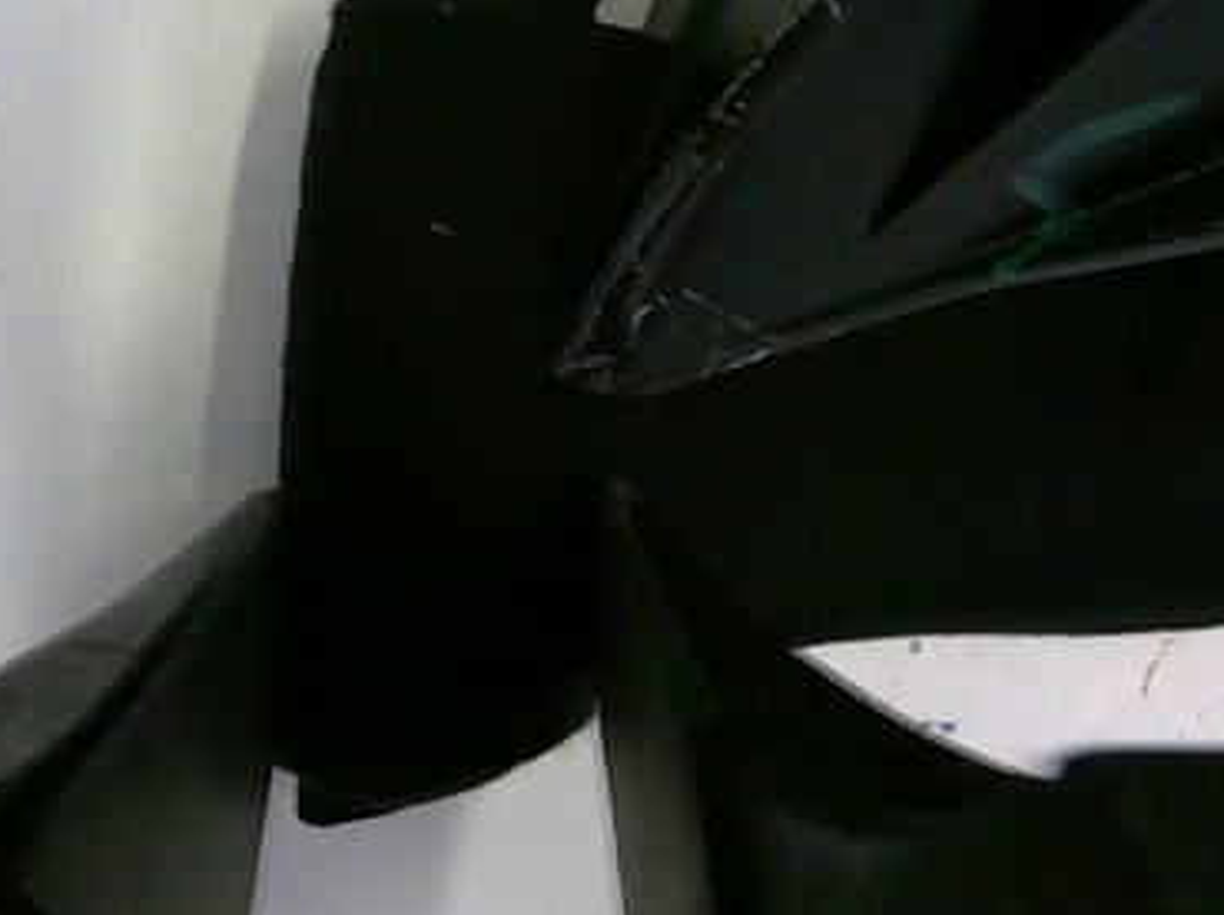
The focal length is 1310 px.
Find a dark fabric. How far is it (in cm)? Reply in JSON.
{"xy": [476, 111], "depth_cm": 12.9}
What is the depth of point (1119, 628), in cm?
19.6
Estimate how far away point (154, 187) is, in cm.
15.0
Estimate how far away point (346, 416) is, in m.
0.136
